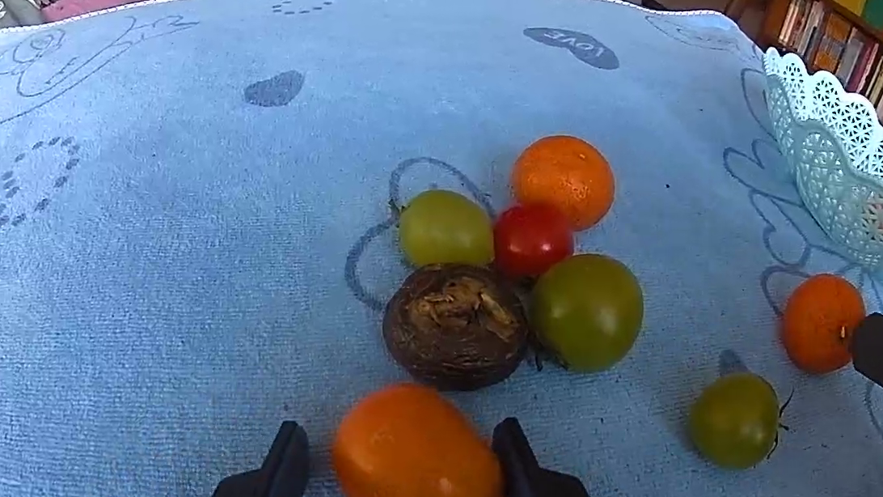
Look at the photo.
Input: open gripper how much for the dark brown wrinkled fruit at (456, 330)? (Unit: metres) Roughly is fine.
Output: 0.04 metres
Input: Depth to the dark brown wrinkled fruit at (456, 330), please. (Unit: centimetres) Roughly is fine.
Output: 13 centimetres
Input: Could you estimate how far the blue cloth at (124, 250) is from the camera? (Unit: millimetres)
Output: 161 millimetres
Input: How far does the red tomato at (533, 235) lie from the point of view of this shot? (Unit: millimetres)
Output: 154 millimetres
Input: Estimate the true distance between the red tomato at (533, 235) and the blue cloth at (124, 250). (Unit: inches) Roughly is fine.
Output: 6 inches
